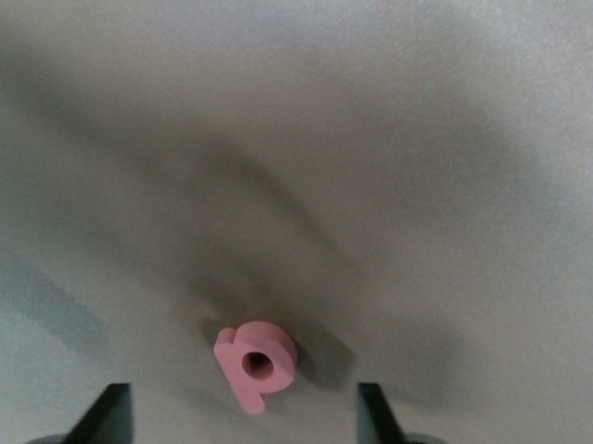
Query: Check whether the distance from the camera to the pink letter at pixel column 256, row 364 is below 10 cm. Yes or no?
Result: No
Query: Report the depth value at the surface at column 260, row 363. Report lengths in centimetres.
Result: 15.7 cm
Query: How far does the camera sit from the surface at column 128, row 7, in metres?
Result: 0.114 m
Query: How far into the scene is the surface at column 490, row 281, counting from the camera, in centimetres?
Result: 13.7 cm
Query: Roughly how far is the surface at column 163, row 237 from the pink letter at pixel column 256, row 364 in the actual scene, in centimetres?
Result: 5.5 cm
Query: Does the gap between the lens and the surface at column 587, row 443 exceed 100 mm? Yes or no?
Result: Yes
